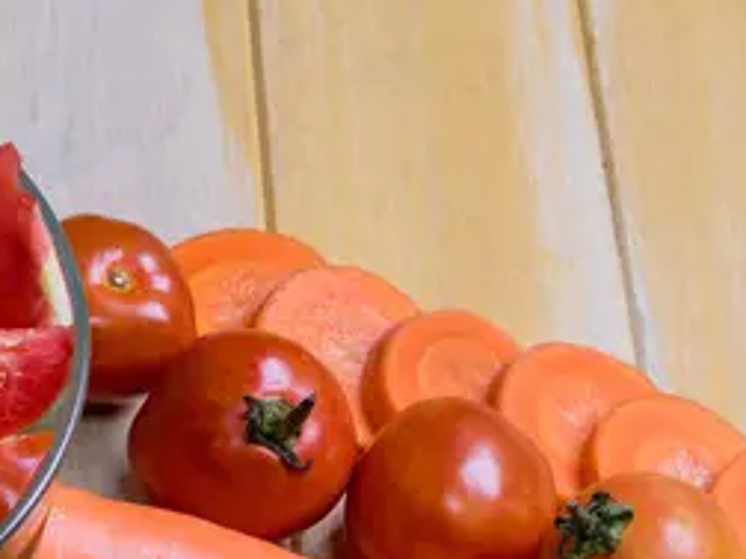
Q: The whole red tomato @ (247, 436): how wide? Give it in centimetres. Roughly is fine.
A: 6 centimetres
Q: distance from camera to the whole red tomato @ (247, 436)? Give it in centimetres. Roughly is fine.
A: 92 centimetres
